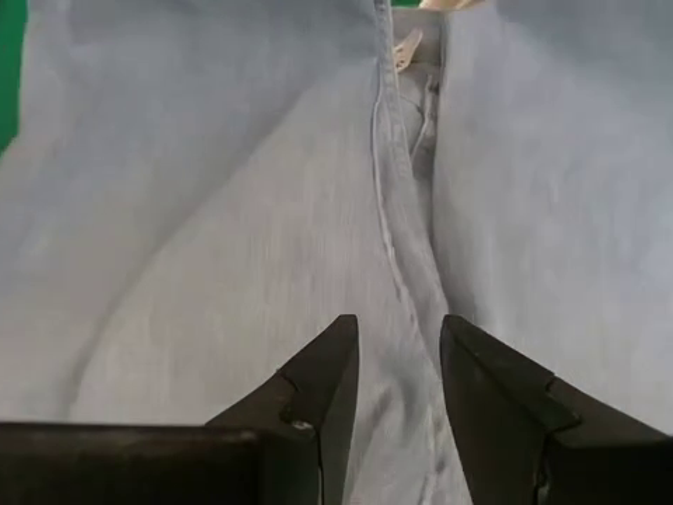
The real-world distance between the surface at (x=467, y=441) and the surface at (x=288, y=401) is approximately 1.6 inches.
In this photo, of the surface at (x=548, y=385) and the surface at (x=6, y=30), the one closer to the camera is the surface at (x=548, y=385).
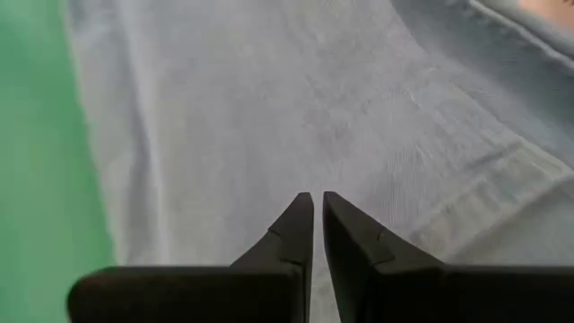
The real-world distance between the surface at (x=312, y=65) and the surface at (x=209, y=297) is approximately 7.4 inches.
In this photo, of the surface at (x=312, y=65) and the surface at (x=366, y=257), the one closer to the camera is the surface at (x=366, y=257).
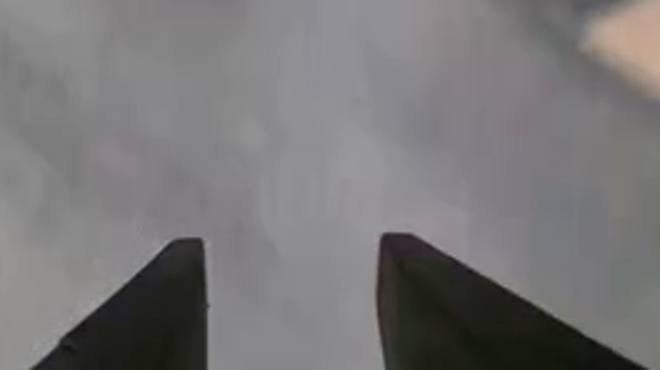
The real-world distance between the surface at (x=166, y=8) and the surface at (x=318, y=86) is approximately 1.4 inches.
